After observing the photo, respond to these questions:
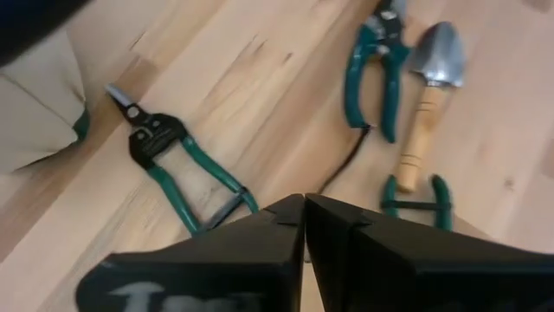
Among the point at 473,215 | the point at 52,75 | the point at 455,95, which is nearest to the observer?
the point at 52,75

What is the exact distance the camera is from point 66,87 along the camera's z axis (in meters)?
0.203

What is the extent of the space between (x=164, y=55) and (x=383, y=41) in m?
0.193

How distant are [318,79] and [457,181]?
5.73 inches

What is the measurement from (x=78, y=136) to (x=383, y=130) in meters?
0.246

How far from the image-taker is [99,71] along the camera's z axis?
24.1 centimetres

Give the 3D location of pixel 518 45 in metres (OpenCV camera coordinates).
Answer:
(0.228, -0.108, 0.264)

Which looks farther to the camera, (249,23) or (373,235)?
(249,23)

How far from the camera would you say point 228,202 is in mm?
217

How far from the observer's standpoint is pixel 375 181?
0.230 m

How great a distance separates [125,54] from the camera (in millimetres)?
246

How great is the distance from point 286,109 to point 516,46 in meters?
0.230

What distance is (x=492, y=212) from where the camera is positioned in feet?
0.748

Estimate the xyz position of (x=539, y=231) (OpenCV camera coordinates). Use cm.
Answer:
(21.3, 6.0, 22.6)

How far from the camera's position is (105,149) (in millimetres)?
227

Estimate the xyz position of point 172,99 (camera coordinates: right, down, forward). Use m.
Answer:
(-0.090, -0.051, 0.238)

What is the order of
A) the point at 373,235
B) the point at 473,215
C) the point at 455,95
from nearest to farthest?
the point at 373,235, the point at 473,215, the point at 455,95

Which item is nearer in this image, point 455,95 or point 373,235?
point 373,235

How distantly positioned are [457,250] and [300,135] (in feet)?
0.618

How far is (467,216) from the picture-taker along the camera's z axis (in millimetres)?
227

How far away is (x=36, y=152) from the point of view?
8.01 inches

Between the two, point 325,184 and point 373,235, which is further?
point 325,184

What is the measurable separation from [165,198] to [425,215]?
0.681ft
